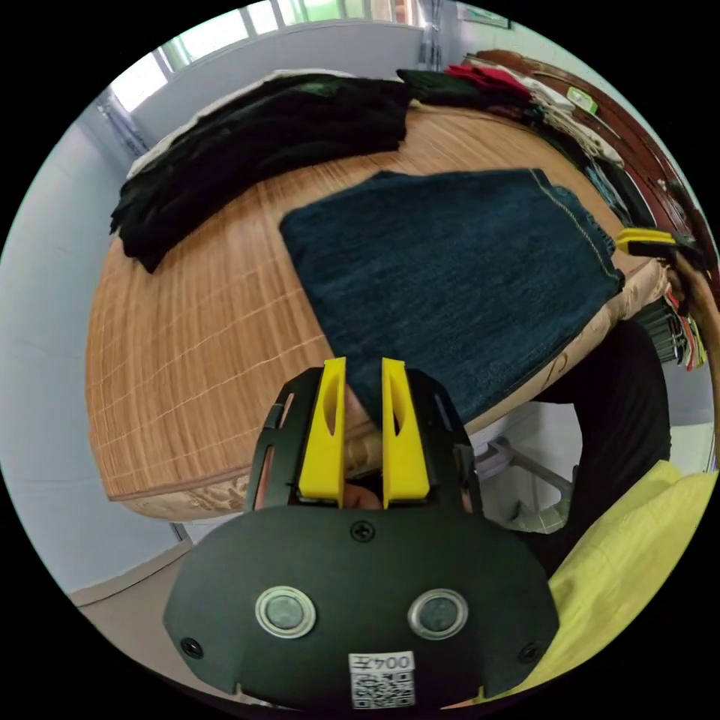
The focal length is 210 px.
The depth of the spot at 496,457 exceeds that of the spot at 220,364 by 41cm.
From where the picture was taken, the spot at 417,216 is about 26cm away.
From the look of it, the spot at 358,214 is 25cm from the camera.
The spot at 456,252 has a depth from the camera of 26cm.
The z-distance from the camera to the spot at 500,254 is 25cm.
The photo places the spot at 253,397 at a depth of 25cm.
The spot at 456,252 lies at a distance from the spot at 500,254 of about 7cm.
